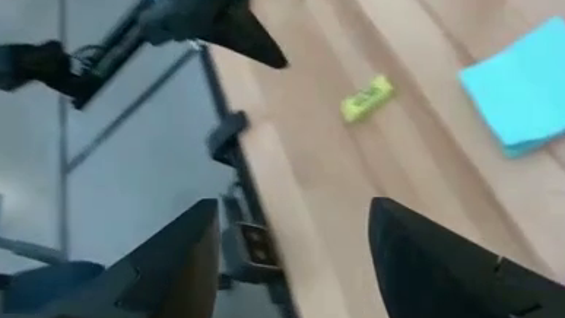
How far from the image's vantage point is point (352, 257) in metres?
0.397

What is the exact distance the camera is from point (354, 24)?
47.2 cm

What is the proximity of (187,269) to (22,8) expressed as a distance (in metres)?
4.552

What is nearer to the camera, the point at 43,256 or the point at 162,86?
the point at 43,256

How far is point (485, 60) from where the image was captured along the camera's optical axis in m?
0.366

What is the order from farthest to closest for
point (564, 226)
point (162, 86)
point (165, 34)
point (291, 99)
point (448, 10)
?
1. point (162, 86)
2. point (291, 99)
3. point (448, 10)
4. point (564, 226)
5. point (165, 34)

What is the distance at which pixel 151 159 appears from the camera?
204.3 centimetres

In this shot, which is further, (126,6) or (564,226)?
(126,6)

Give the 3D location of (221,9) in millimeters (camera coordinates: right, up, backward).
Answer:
(-35, 84, -259)

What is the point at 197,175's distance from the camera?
5.956 feet

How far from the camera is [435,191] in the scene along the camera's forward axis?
0.371m

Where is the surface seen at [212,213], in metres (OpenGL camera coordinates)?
(-0.014, -0.011, -0.096)

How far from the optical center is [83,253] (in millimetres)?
2126

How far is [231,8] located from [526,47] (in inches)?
8.72

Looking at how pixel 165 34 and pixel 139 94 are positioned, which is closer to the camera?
pixel 165 34

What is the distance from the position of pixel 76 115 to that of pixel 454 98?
260.5 cm

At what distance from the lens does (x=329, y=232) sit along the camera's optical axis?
0.417 metres

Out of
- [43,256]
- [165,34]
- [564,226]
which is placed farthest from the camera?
[43,256]

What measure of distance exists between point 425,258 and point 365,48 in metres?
0.396

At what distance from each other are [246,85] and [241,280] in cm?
23.3

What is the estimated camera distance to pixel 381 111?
42.2 centimetres

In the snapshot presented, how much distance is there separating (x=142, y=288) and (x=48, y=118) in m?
3.143

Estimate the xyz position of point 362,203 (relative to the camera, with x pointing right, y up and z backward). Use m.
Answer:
(0.066, -0.037, -0.406)
